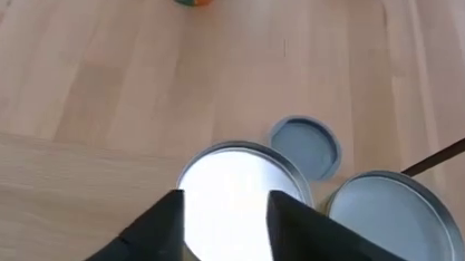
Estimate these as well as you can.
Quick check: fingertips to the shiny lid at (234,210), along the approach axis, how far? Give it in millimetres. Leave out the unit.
53

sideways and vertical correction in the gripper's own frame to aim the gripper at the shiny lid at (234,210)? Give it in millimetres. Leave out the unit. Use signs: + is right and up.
9, -35

